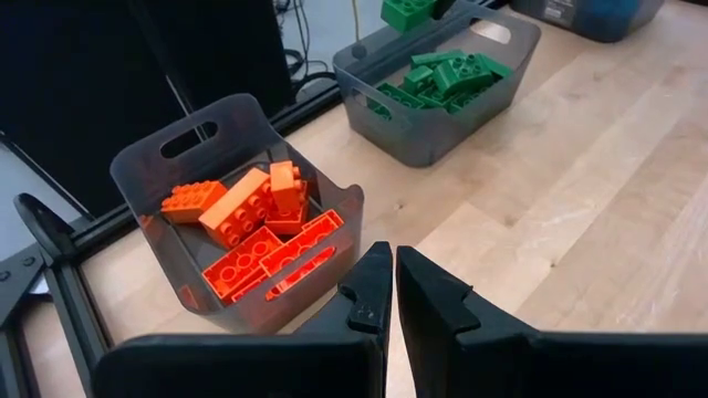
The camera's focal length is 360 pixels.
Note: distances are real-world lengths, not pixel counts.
The distance of the point at <360, 91> from the point at <537, 307> is about 9.6 inches.
distance from the point at <313, 44> to the point at <269, 279> is roughly 90.1 inches
The point at <680, 218> appears at a camera distance of 12.2 inches.
